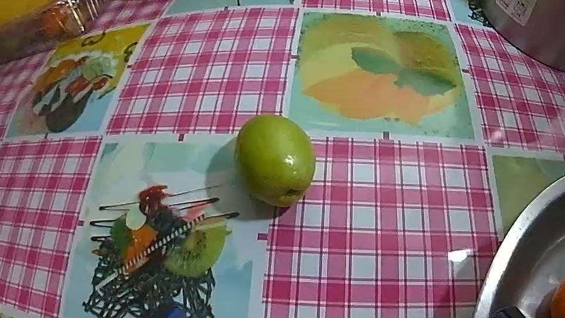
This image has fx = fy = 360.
**I need the width of the green apple at pixel [275, 159]. Tell me briefly.**
Something like 42 mm.

**I want to know how far the green apple at pixel [275, 159] is from the camera. Tell me briefly.**
It's about 163 mm away.

